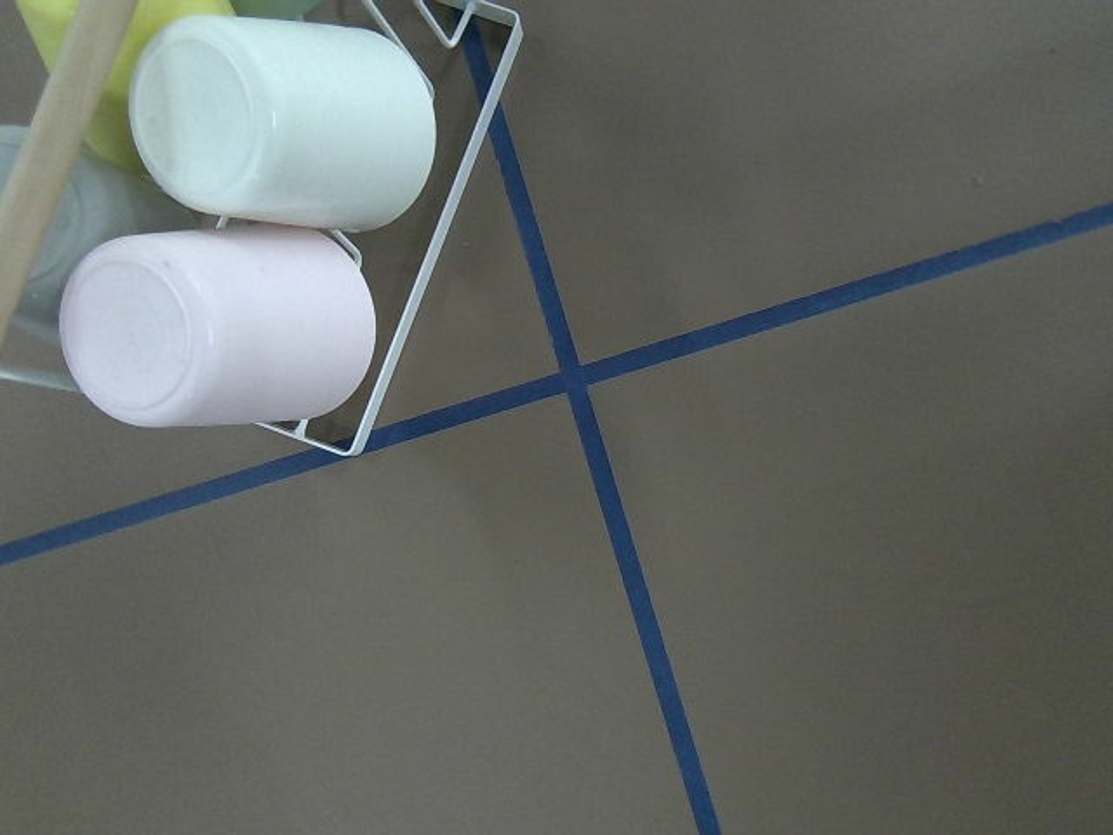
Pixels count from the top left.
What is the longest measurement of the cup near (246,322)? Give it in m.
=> The longest side of the cup near (246,322) is approximately 0.10 m.
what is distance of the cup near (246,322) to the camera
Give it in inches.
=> In this image, the depth of the cup near (246,322) is roughly 10 in.
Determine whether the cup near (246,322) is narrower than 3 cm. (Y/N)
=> N
